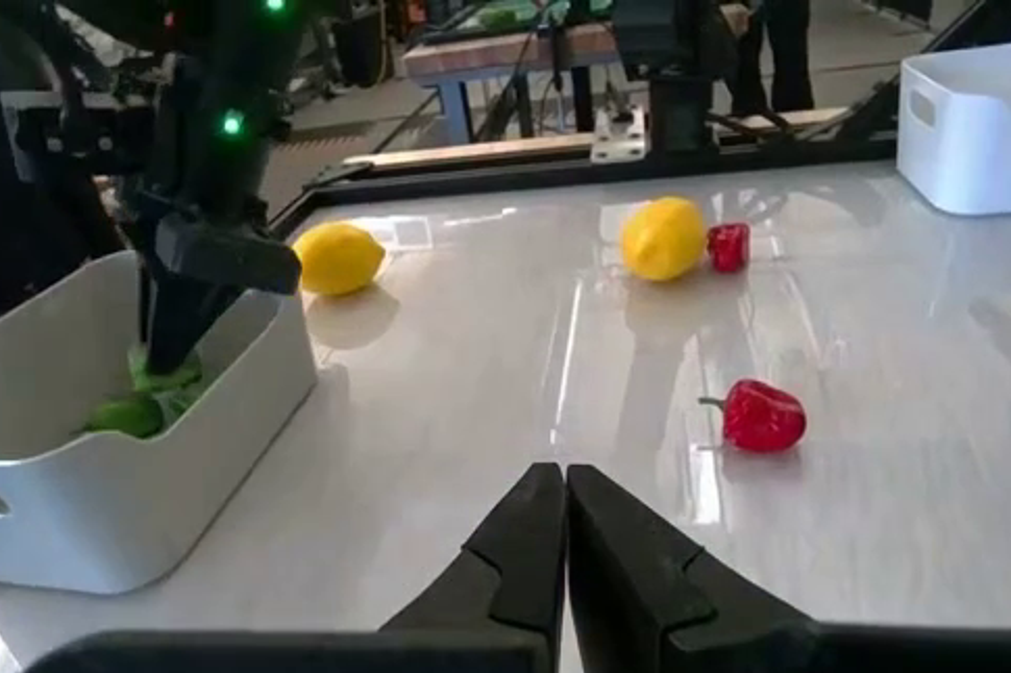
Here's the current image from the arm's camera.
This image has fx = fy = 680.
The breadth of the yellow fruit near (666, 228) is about 5.3 cm.
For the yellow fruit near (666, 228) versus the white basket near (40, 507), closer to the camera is the white basket.
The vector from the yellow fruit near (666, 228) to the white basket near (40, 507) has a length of 35.1 cm.
